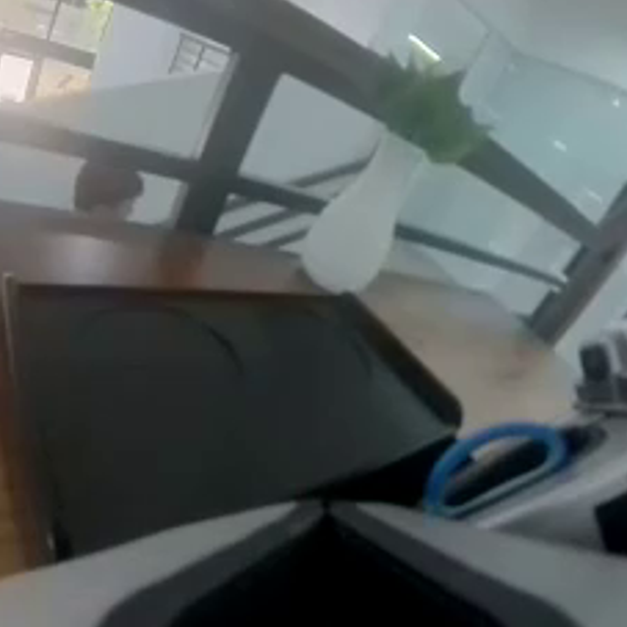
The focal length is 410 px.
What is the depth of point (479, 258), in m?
0.995
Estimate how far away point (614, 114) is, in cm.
300.4
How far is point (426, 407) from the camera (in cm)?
27.0
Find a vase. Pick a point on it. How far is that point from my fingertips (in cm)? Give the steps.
Where the fingertips would meet: pixel (338, 491), depth ≈ 11.0 cm
Vase: pixel (349, 244), depth ≈ 49.4 cm
Ahead = object depth - fingertip depth = 49.4 - 11.0 = 38.4 cm
Right of the fingertips ≈ 3.9 cm
Down from the fingertips ≈ -12.0 cm
Total distance = √(ahead² + right² + down²) = √(38.4² + 3.9² + (-12.0)²) = 40.4 cm
